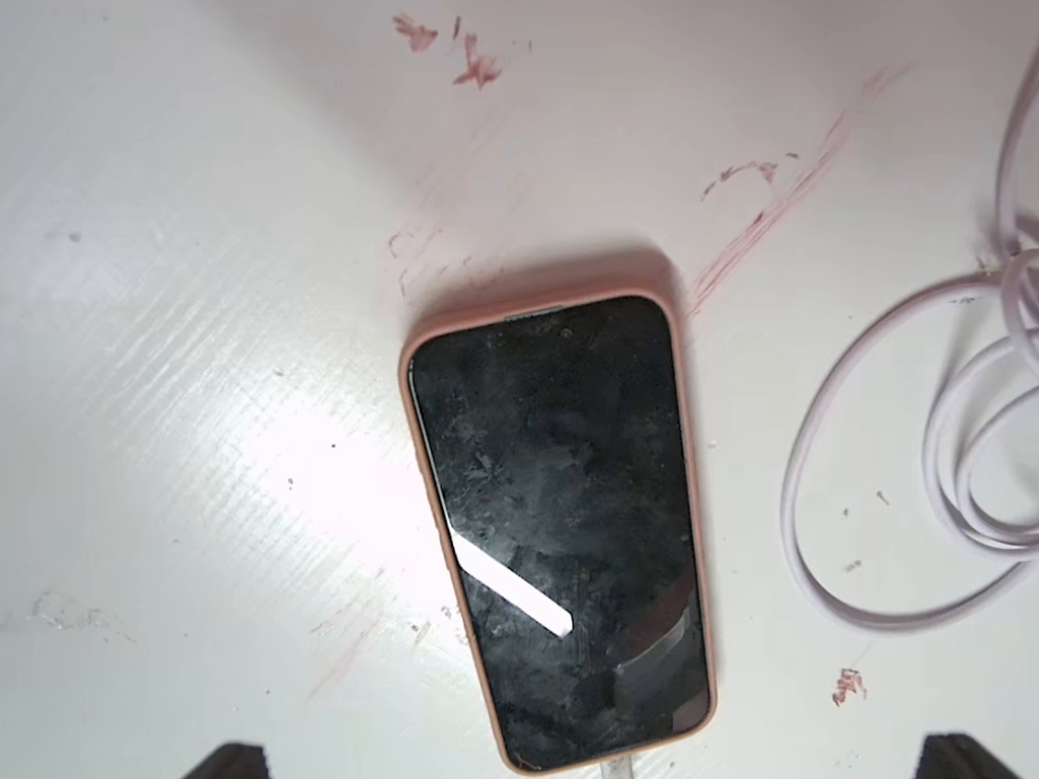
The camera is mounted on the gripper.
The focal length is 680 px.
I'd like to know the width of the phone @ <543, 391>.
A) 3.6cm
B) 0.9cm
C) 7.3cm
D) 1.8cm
C) 7.3cm
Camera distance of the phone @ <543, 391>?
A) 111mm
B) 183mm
B) 183mm
